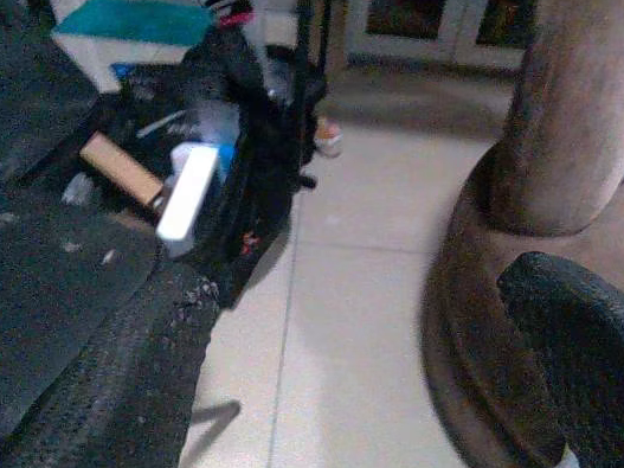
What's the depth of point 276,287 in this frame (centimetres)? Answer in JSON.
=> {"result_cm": 98.6}
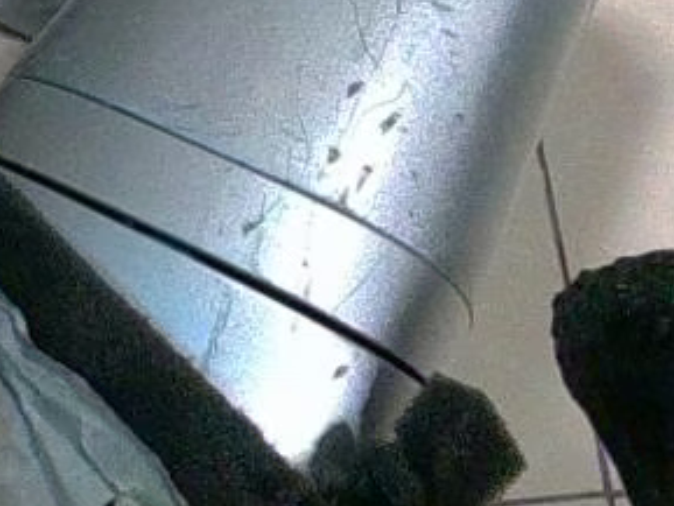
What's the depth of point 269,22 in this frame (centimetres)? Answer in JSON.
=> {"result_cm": 11.9}
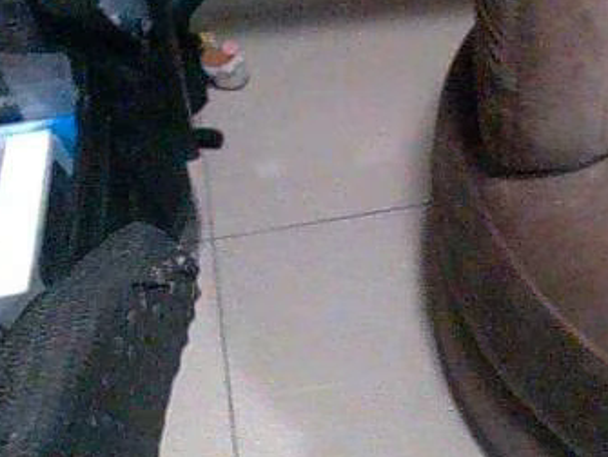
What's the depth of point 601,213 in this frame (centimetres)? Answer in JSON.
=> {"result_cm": 55.6}
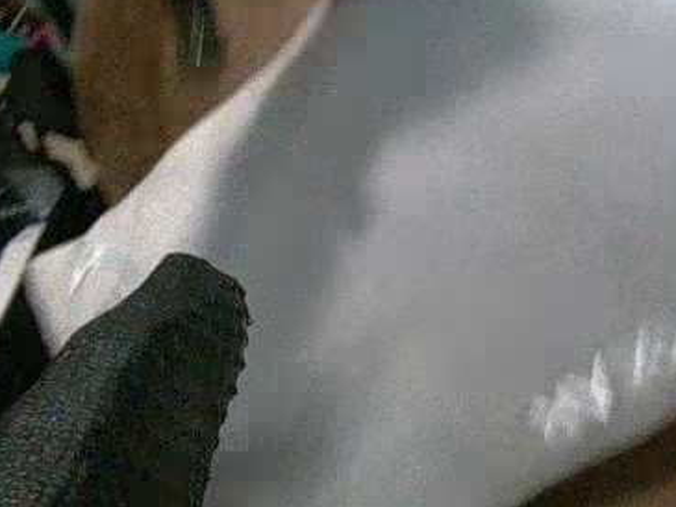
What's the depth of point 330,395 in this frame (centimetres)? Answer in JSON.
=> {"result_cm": 28.7}
